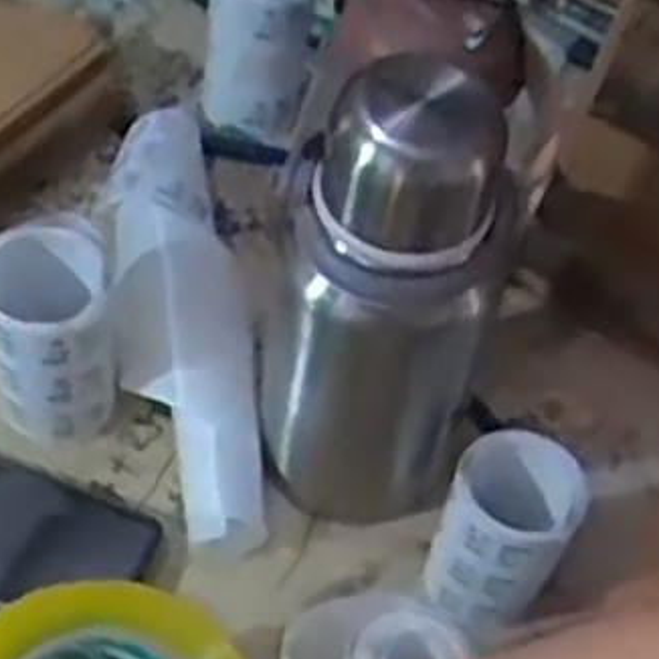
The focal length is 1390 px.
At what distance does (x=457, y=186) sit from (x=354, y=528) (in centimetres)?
24.1

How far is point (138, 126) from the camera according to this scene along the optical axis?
2.704ft

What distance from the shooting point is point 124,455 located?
71.1 centimetres

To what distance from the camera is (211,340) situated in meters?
0.725

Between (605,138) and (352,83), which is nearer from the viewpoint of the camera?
(352,83)

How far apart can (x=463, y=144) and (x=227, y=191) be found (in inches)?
12.85

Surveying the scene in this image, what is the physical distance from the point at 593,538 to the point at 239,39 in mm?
354

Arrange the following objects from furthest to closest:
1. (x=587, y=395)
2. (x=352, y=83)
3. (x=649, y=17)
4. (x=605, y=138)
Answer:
(x=587, y=395) > (x=605, y=138) > (x=649, y=17) > (x=352, y=83)

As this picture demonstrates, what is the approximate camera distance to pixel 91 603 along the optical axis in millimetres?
543

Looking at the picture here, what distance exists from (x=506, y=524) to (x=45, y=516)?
230 millimetres

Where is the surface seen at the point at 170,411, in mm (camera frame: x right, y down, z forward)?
(-79, 41, 693)

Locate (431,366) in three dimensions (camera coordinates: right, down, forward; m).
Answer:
(0.045, 0.017, 0.614)

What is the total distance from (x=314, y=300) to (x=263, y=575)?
0.171 m

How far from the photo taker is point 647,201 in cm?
72.2

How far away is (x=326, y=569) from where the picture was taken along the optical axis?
0.684 m

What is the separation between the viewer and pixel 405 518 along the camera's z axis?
714 millimetres

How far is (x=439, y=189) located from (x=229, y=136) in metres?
0.387

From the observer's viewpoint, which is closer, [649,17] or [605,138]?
[649,17]

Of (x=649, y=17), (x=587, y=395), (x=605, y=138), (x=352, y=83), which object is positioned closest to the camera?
(x=352, y=83)

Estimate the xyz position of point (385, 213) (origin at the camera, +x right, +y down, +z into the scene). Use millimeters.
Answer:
(20, -43, 519)

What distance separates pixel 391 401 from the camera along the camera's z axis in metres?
0.635

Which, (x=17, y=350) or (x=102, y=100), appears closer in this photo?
(x=17, y=350)

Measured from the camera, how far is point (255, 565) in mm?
678
